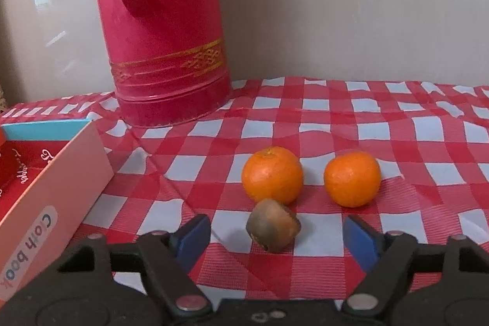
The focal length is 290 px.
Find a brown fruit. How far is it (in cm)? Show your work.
Location: (272, 224)
Edges: (252, 210), (294, 242)
Apparent span = √((294 - 252)² + (242 - 210)²) = 53 px
Actual span ≈ 3.0 cm
Distance from the camera = focal length · actual span / apparent span = 290 · 3.0 / 53 = 16.4 cm
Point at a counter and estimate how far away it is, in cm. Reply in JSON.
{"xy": [461, 159], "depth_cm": 22.4}
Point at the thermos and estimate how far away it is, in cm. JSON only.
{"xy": [160, 15], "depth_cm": 24.3}
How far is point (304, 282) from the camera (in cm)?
14.7
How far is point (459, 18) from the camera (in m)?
0.33
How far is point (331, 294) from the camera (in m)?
0.14
